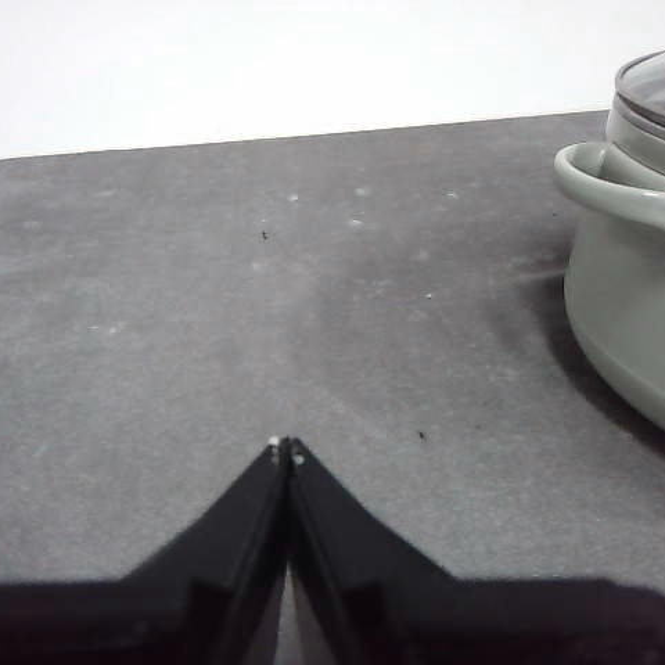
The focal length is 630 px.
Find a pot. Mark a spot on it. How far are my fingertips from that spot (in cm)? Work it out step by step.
Where the fingertips would meet: pixel (285, 460), depth ~ 13.3 cm
Pot: pixel (649, 293), depth ~ 25.8 cm
Ahead = object depth - fingertip depth = 25.8 - 13.3 = 12.5 cm
Right of the fingertips ~ 14.8 cm
Down from the fingertips ~ -4.3 cm
Distance = sqrt(ahead**2 + right**2 + down**2) = sqrt(12.5**2 + 14.8**2 + (-4.3)**2) = 19.8 cm
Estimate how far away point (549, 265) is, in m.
0.437
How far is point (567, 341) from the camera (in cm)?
36.2
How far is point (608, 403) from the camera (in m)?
0.316
